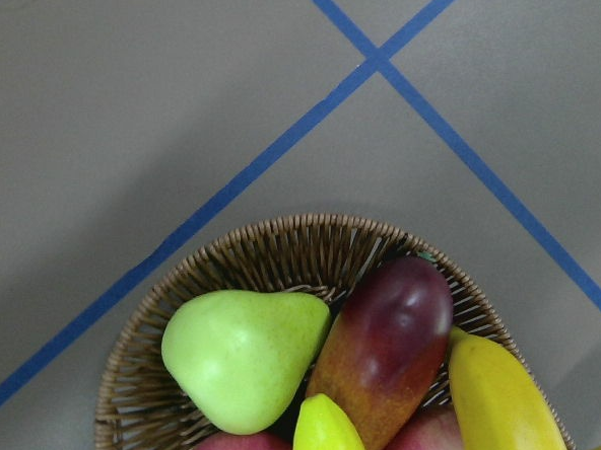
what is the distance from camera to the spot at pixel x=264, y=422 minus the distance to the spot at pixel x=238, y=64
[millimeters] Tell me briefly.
-68 millimeters.
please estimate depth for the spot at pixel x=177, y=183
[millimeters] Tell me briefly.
Maybe 294 millimeters.
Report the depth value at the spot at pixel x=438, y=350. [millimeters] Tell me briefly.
Looks like 229 millimeters.
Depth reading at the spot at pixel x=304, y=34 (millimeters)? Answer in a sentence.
It's about 302 millimeters away.
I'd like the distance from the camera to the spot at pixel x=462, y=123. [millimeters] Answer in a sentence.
It's roughly 306 millimeters from the lens.
